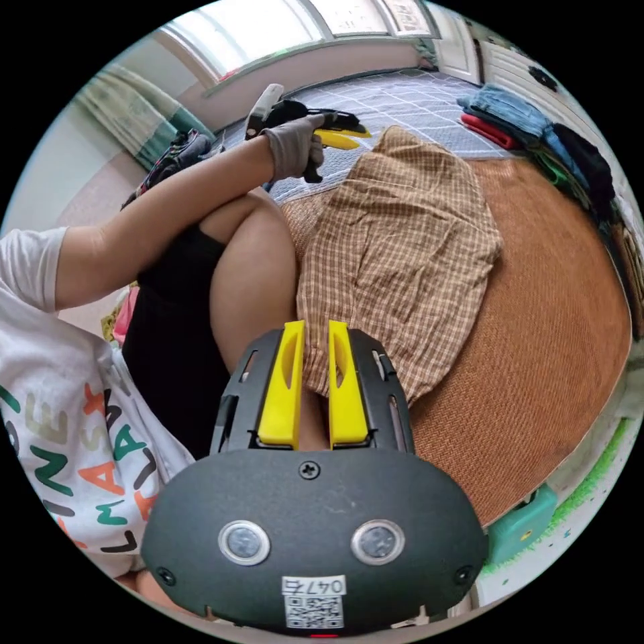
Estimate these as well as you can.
[INFO] point [381, 476] depth estimate: 43 millimetres
[INFO] est. distance point [255, 490] to point [345, 455]: 28 millimetres
[INFO] distance from camera to point [255, 490]: 39 millimetres
